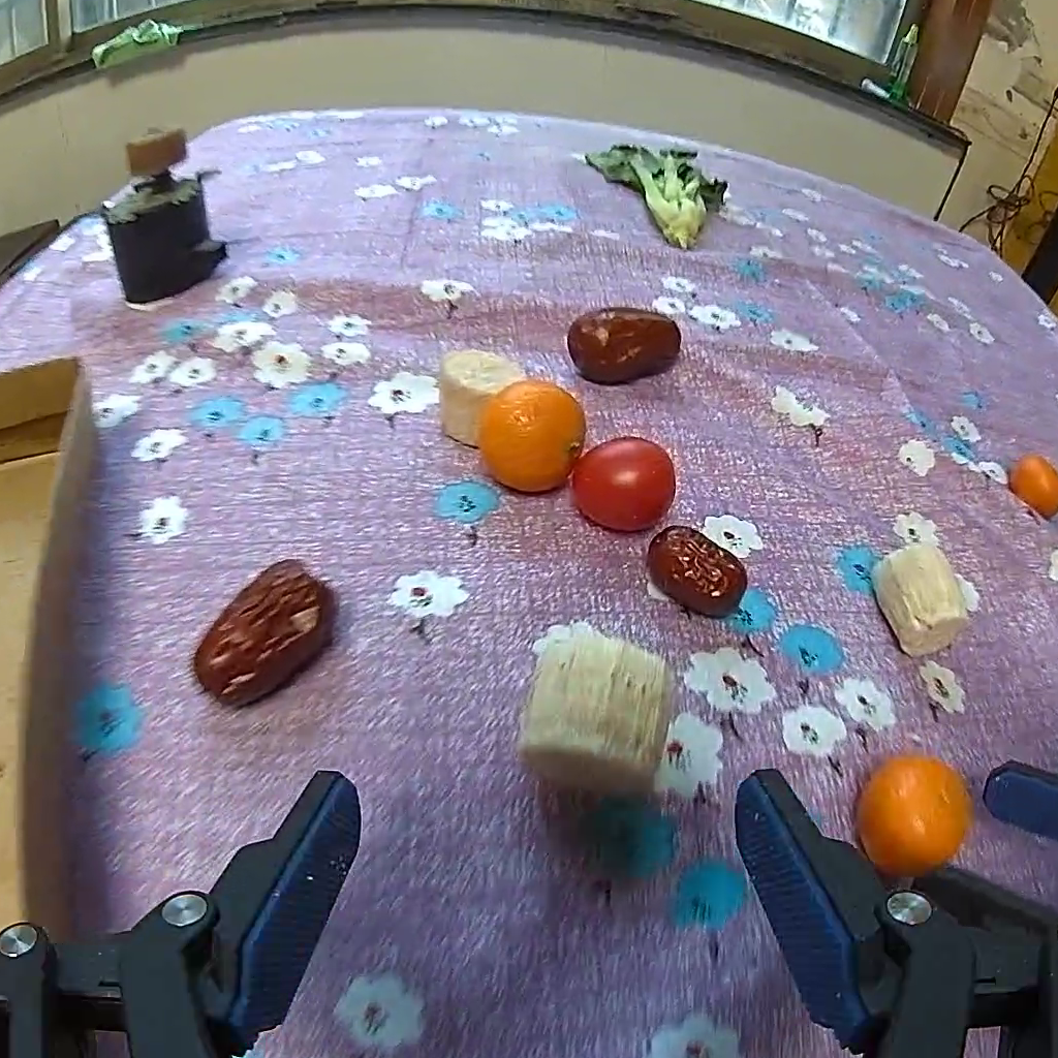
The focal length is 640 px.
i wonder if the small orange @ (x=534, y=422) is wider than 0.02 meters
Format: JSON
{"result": true}

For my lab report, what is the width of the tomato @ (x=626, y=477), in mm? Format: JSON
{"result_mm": 32}

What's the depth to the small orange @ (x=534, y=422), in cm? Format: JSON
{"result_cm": 19}

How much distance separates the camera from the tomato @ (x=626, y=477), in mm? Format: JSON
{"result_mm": 190}

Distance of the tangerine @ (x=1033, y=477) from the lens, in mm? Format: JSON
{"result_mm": 244}

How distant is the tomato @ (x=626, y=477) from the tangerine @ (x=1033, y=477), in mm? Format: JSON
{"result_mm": 226}

